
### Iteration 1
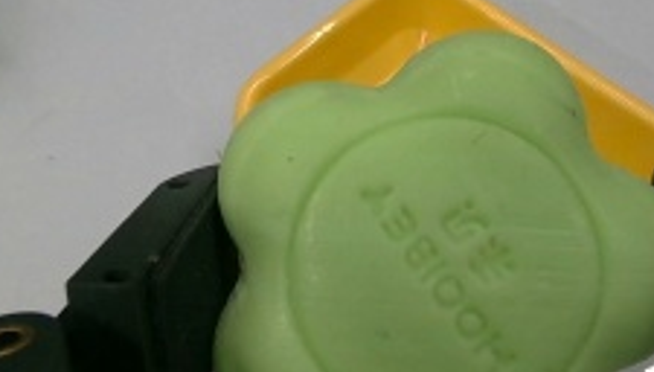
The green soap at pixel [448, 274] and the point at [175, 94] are 20.2 cm apart.
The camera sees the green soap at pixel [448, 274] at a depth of 6.8 cm.
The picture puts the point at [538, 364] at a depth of 6.7 cm.
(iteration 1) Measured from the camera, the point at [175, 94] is 25.1 cm away.
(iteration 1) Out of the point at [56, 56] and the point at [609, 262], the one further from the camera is the point at [56, 56].

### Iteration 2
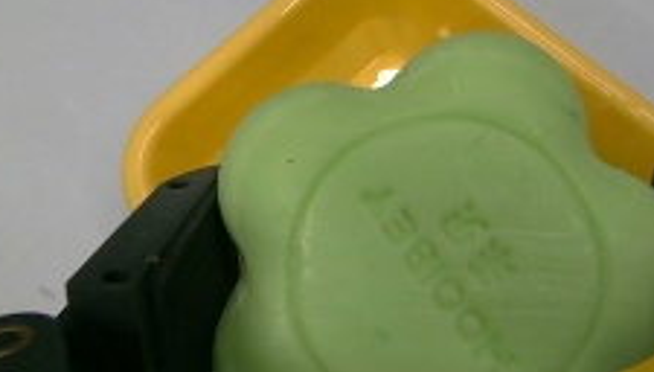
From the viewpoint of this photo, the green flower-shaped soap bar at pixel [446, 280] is 6.8 cm away.
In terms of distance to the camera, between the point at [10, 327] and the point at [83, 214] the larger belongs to the point at [83, 214].
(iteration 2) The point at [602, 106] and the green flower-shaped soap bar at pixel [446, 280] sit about 8.2 cm from each other.

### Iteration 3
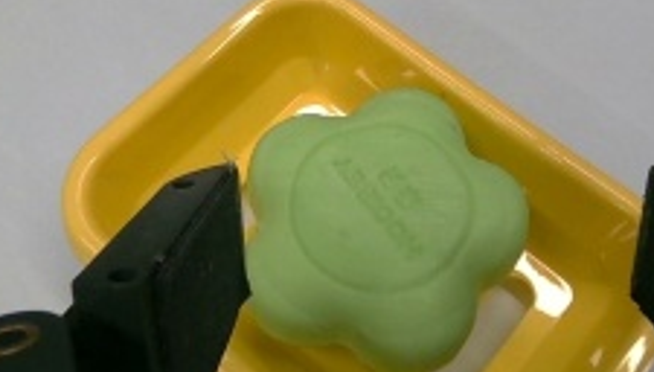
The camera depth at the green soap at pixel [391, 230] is 12.9 cm.

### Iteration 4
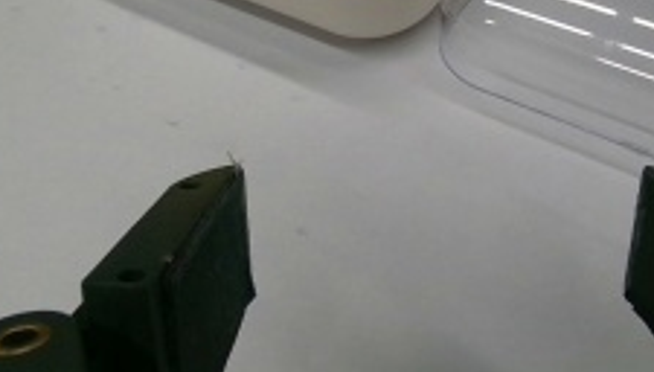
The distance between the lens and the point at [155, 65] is 19.8 cm.
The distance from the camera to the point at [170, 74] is 19.5 cm.
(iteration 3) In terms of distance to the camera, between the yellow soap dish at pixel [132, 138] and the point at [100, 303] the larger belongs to the yellow soap dish at pixel [132, 138].
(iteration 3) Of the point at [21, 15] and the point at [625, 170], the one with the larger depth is the point at [21, 15].
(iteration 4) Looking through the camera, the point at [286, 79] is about 18.6 cm away.
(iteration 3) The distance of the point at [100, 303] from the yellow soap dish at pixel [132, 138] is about 9.4 cm.
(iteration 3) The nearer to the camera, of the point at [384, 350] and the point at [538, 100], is the point at [384, 350].
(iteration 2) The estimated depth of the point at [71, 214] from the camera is 17.7 cm.
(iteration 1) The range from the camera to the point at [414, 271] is 6.9 cm.
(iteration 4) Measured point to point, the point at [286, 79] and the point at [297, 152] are 2.8 cm apart.
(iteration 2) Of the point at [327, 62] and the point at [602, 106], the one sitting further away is the point at [327, 62].
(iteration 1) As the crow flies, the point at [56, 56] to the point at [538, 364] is 25.3 cm.
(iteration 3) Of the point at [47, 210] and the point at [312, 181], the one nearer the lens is the point at [312, 181].
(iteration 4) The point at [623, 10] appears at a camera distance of 18.4 cm.
